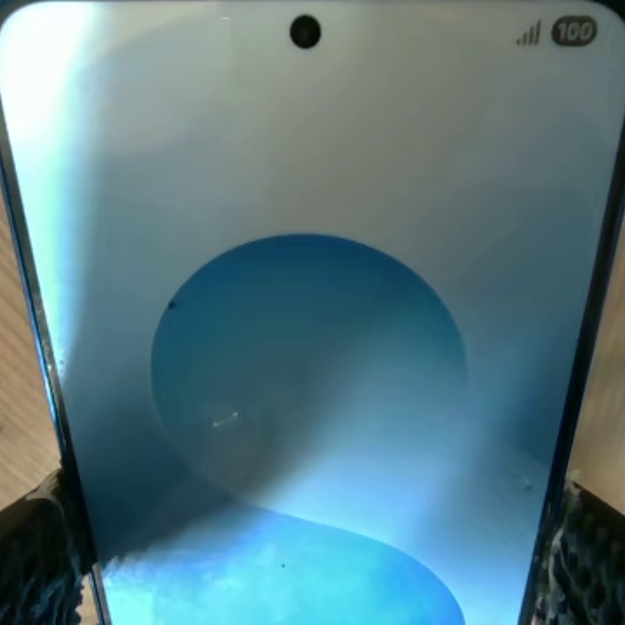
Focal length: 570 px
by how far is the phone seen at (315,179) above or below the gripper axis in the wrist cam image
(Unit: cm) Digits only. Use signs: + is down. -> -5.6
